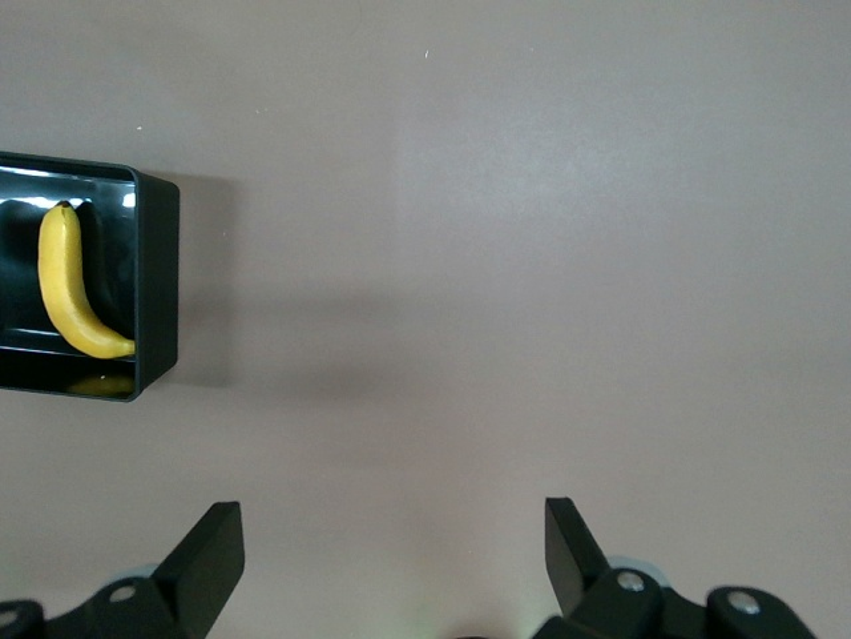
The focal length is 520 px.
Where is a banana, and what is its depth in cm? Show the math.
Location: (72, 316)
Opposite edges: (42, 220), (104, 358)
Apparent span = sqrt((104 - 42)^2 + (358 - 220)^2) = 151 px
True span: about 16.5 cm
Depth = focal length * true span / apparent span = 520 * 16.5 / 151 = 56.8 cm
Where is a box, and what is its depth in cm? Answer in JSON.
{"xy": [142, 205], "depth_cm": 50.1}
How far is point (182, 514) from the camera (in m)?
0.668
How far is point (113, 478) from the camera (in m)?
0.662
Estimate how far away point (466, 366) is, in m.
0.619
